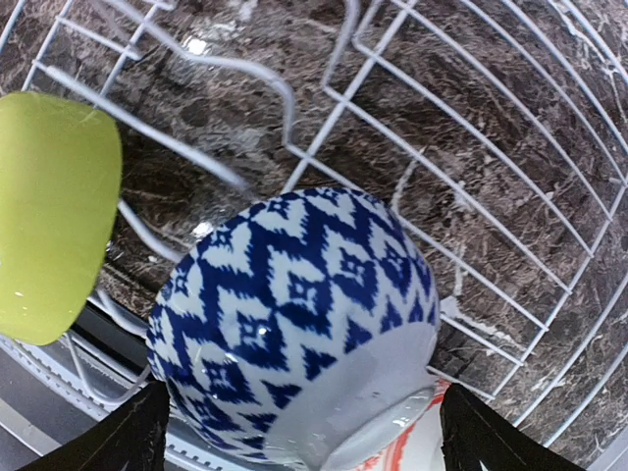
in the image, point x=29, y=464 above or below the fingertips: Below.
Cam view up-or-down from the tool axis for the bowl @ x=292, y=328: Up.
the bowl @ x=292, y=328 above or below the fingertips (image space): Above.
